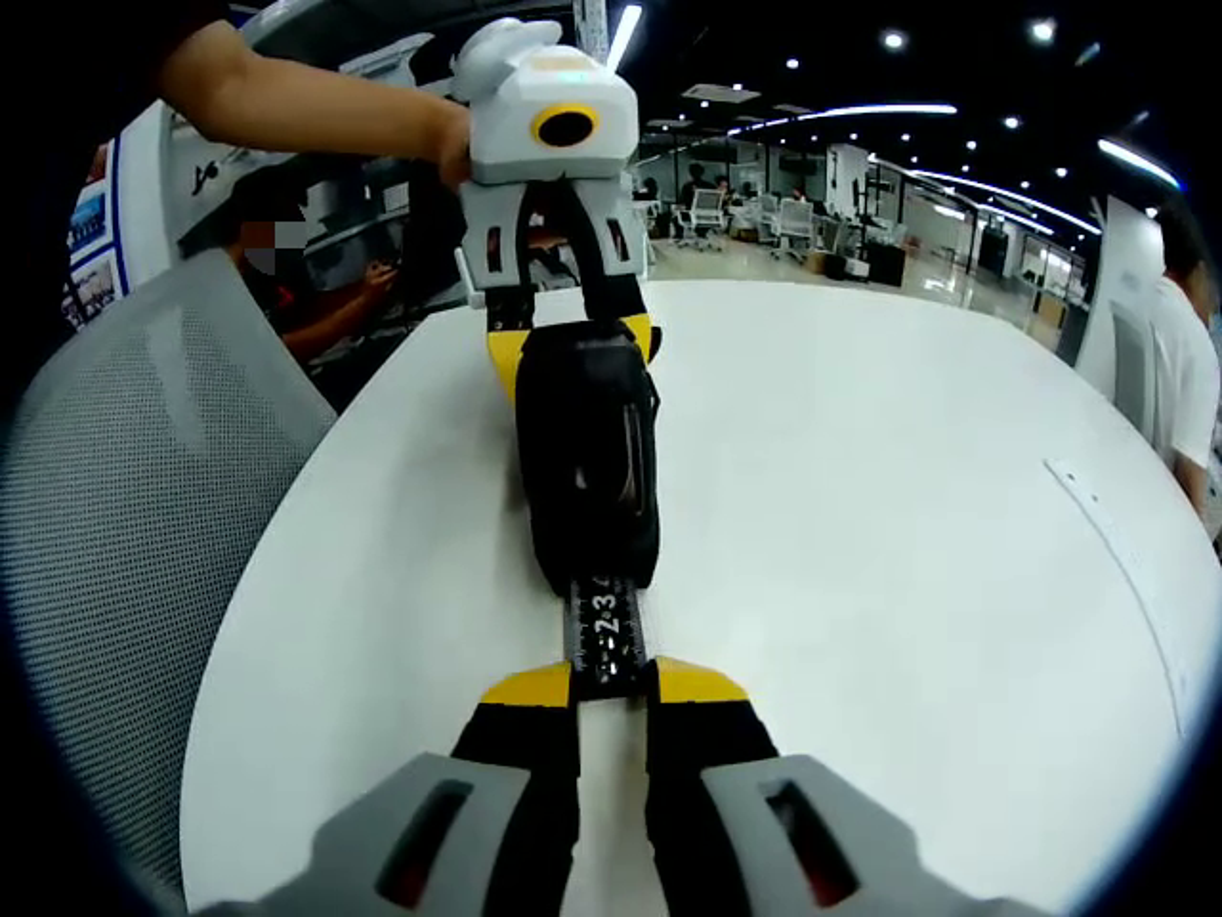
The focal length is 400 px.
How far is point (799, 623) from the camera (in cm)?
13.9
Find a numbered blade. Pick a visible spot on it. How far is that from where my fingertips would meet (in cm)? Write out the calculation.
Where the fingertips would meet: at (630, 657), depth: about 12.5 cm
Numbered blade: at (604, 640), depth: about 12.2 cm
Ahead = object depth - fingertip depth = 12.2 - 12.5 = -0.3 cm
Right of the fingertips: about -0.8 cm
Down from the fingertips: about -0.8 cm
Distance = sqrt(ahead^2 + right^2 + down^2) = sqrt((-0.3)^2 + (-0.8)^2 + (-0.8)^2) = 1.2 cm
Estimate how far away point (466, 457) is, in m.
0.230
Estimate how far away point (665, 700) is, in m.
0.083
